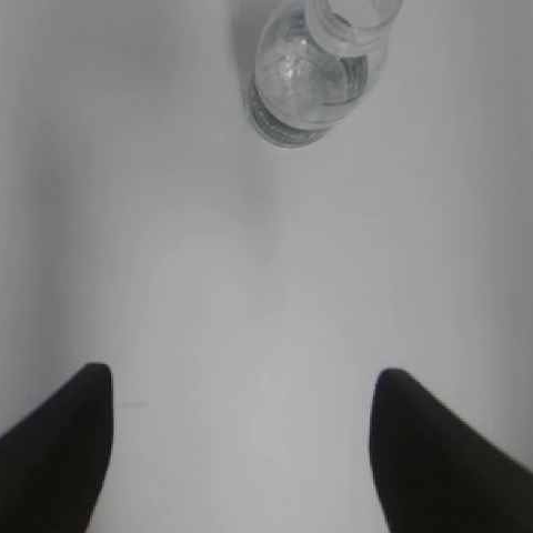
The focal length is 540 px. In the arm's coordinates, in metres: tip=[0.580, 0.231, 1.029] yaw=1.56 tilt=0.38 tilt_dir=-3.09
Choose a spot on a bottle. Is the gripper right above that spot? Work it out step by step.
Bottle: at (322, 49)
Where the gripper would land: (252, 300)
Gap right in the image ≈ 0.031 m
Gap up in the image ≈ 0.122 m
Image right, in the arm's axes = (cos(yaw), sin(yaw)) = (cos(1.56), sin(1.56)) = (0.011, 1.000)
Image up, in the arm's axes = (-sin(yaw), cos(yaw)) = (-1.000, 0.011)
Move = gap right · image right + gap up · image up = 0.031 · (0.011, 1.000) + 0.122 · (-1.000, 0.011) = (-0.122, 0.032) m
Goal = tip + move = (0.580, 0.231) + (-0.122, 0.032) = (0.458, 0.263) m
Distance to move = √((-0.122)² + 0.032²) = 0.126 m
Lined up (within 0.02 m)? 0.126 ≥ 0.02, so no
